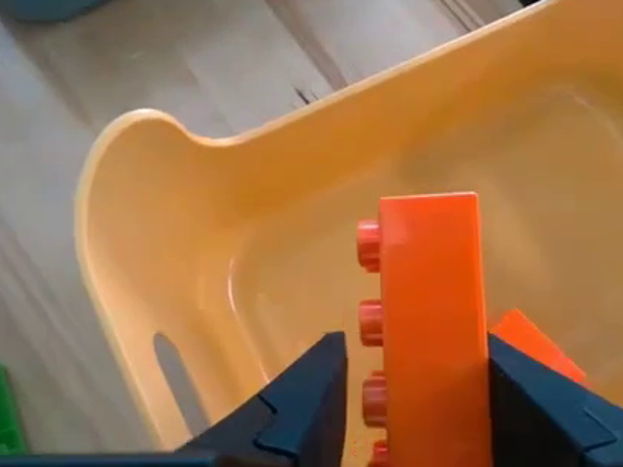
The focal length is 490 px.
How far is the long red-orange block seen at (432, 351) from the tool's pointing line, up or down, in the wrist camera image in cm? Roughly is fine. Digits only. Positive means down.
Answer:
-1
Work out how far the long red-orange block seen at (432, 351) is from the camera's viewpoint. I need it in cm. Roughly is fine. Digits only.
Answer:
9
